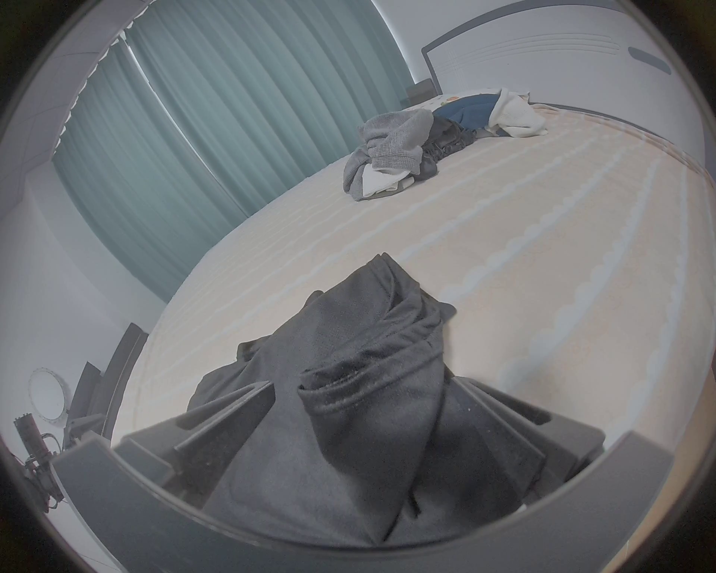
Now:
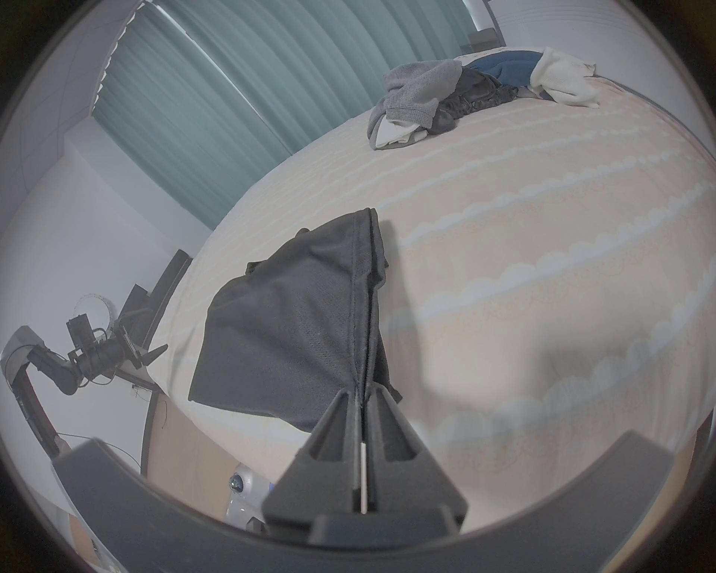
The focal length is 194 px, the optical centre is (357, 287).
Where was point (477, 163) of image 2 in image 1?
[486, 201]
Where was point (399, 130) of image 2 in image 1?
[388, 178]
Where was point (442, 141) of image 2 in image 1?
[435, 186]
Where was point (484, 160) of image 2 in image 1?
[491, 198]
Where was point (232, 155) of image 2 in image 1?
[185, 219]
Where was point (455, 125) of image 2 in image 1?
[437, 170]
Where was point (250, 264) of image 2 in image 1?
[242, 346]
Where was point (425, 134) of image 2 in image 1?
[412, 181]
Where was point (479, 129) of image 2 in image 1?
[464, 171]
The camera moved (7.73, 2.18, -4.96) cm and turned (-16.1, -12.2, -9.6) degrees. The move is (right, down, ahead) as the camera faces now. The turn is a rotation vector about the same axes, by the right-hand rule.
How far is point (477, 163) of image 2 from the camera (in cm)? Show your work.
In image 1: (486, 201)
Lens distortion: too large to triangulate
Depth by eye ≈ 18.0 cm
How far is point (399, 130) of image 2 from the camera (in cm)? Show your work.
In image 1: (388, 178)
Lens distortion: too large to triangulate
Depth by eye ≈ 27.5 cm
